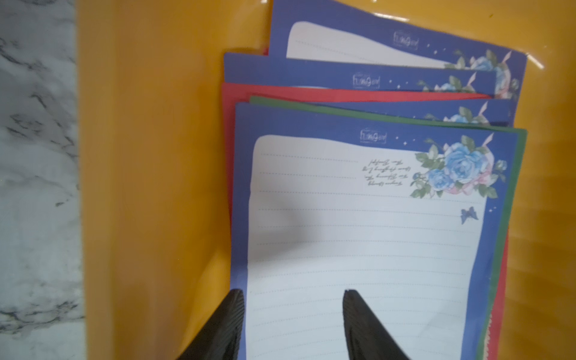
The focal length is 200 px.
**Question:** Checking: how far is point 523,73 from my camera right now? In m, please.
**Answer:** Approximately 0.133 meters.

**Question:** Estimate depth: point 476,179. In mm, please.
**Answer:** Approximately 133 millimeters.

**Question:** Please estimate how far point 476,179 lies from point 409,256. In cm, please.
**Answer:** They're about 6.5 centimeters apart.

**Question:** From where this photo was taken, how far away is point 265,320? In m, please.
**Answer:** Close to 0.133 meters.

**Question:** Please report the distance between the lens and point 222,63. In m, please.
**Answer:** The depth is 0.106 meters.

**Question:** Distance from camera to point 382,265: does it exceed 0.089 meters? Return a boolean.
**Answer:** True

